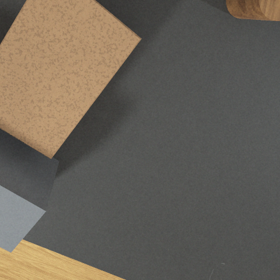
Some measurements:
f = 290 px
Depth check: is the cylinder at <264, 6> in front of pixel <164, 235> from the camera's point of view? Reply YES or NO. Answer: YES.
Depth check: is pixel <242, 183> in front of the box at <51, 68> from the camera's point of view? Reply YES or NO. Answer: NO.
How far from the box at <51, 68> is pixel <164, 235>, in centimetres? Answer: 20.6 cm.
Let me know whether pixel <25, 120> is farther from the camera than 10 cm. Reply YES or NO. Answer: YES.
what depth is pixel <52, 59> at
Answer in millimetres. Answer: 173 mm.
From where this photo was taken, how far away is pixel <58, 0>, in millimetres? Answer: 161 mm.
